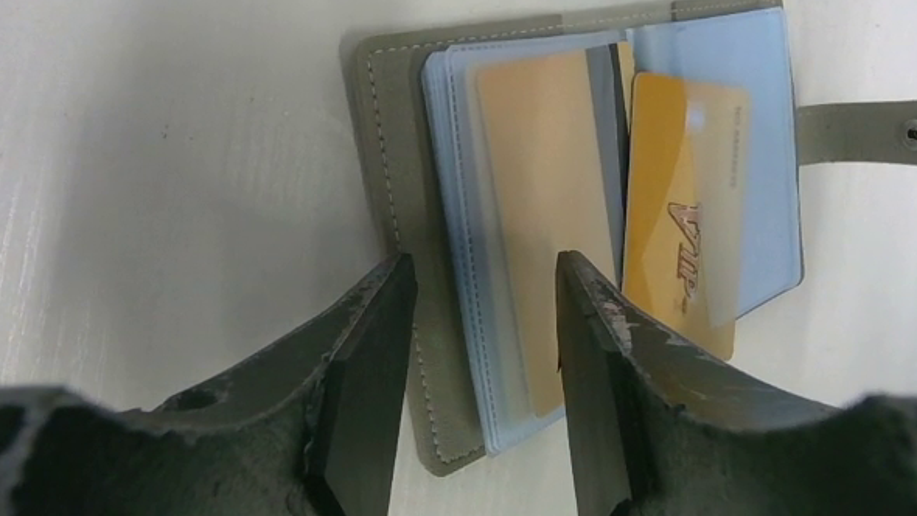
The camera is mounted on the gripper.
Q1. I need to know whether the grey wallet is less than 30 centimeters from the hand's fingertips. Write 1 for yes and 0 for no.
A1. 1

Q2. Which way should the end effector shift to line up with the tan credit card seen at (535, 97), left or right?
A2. right

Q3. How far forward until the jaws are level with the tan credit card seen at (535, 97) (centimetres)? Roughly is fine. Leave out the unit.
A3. 4

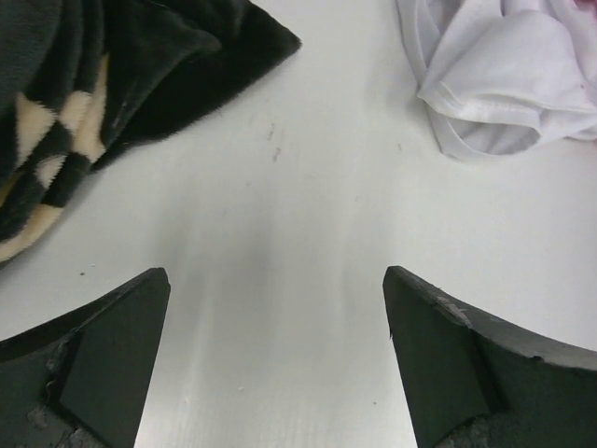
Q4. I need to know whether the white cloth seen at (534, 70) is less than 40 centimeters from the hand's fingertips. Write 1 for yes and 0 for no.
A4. 1

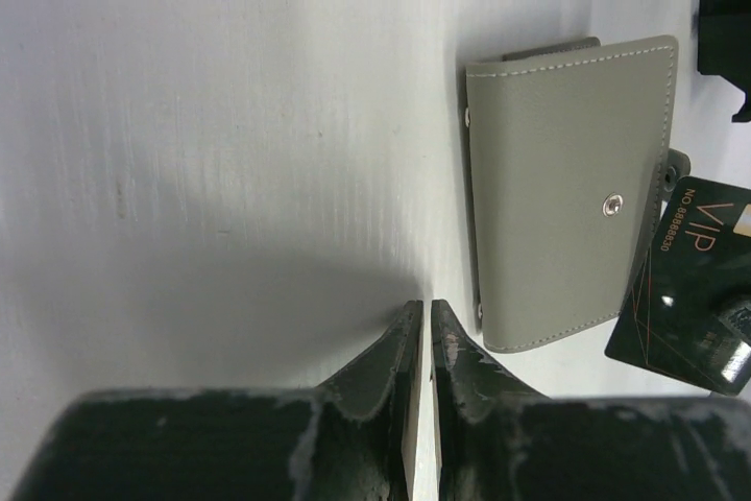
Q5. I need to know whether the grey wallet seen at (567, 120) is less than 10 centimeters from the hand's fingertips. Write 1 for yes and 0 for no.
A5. 1

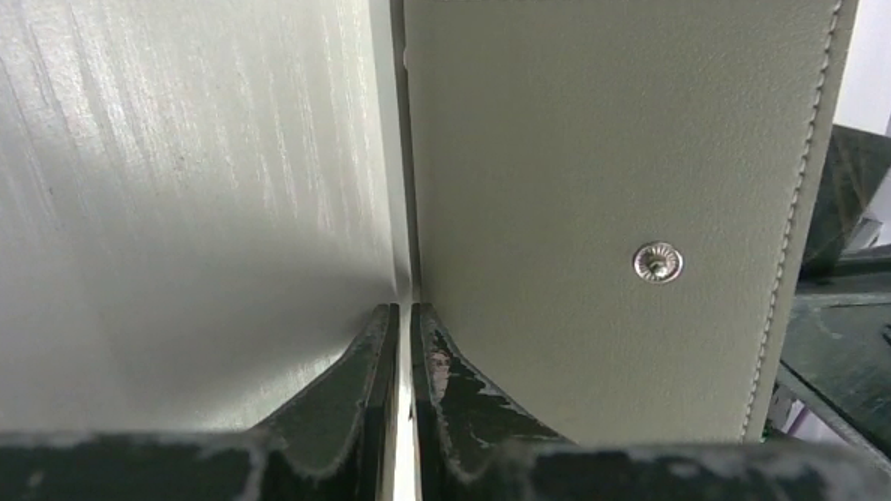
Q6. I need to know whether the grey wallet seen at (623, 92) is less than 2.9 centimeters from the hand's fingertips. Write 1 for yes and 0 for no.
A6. 0

